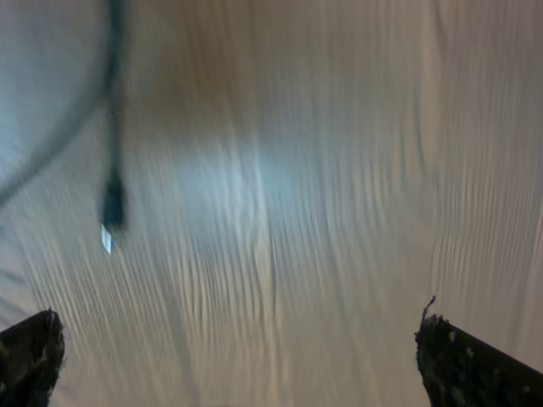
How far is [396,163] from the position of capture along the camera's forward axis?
0.255m

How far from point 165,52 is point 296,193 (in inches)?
4.61

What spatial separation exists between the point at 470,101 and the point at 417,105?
0.123 feet

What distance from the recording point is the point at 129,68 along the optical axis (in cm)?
19.7

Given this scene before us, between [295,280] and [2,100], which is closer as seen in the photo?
[2,100]

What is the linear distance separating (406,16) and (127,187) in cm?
19.6

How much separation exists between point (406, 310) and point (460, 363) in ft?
0.783

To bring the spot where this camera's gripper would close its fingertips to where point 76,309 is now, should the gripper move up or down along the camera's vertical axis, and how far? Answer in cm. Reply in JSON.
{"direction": "down", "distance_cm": 3.8}

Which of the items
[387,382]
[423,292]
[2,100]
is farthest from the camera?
[387,382]

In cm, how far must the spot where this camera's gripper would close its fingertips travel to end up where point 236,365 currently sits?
21.3

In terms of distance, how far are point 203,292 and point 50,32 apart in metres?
0.181

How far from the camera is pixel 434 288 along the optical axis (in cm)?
30.2

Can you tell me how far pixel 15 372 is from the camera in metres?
0.072

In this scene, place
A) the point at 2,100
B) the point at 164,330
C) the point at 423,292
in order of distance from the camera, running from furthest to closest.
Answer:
the point at 423,292, the point at 164,330, the point at 2,100

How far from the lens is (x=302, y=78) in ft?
0.724

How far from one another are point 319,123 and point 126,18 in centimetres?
12.5

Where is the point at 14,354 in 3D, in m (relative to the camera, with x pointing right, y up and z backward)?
(-0.053, -0.031, -0.071)

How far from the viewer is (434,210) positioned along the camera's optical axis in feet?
0.903

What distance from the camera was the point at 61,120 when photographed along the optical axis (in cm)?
19.7

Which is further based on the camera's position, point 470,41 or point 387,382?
point 387,382

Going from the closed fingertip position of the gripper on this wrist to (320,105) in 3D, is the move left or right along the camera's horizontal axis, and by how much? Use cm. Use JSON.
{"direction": "right", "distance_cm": 3.8}

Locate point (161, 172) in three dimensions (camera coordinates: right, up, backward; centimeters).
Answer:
(-6.8, 1.9, -22.0)

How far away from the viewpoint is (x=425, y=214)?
0.275 metres

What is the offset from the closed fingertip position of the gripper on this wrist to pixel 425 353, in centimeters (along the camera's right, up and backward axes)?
(4.7, -0.4, 0.0)

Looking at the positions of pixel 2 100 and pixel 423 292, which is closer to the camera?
pixel 2 100

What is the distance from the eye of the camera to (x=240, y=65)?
21.0 centimetres

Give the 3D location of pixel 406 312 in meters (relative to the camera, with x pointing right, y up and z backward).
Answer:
(0.108, -0.088, -0.304)
